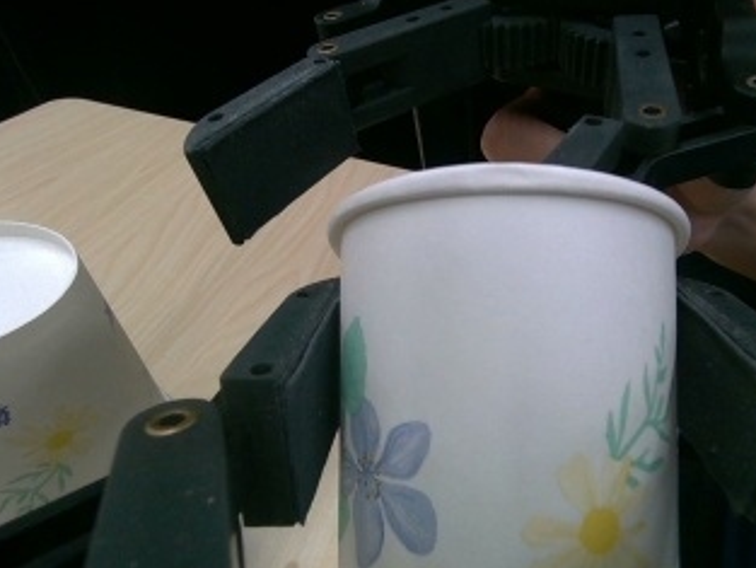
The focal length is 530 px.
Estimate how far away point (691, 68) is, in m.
0.123
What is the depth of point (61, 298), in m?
0.130
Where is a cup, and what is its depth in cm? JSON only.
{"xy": [508, 470], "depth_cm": 6.1}
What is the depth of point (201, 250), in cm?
42.0
